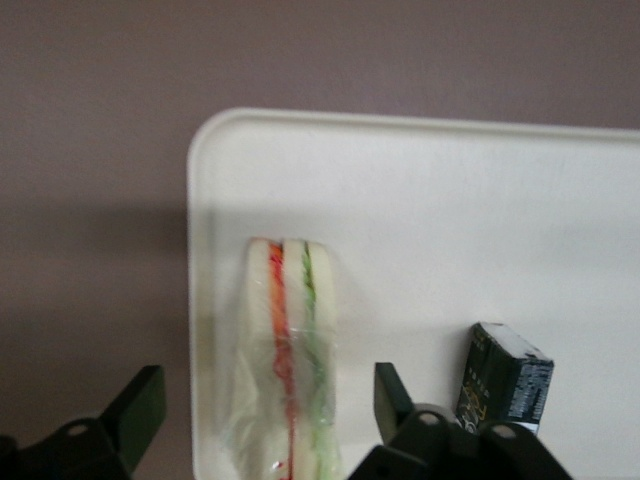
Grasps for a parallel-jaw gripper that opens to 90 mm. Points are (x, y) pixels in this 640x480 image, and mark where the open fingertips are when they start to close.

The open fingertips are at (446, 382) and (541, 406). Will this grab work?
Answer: Yes

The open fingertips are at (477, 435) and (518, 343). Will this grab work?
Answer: No

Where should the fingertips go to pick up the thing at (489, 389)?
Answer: [[481, 310], [512, 428]]

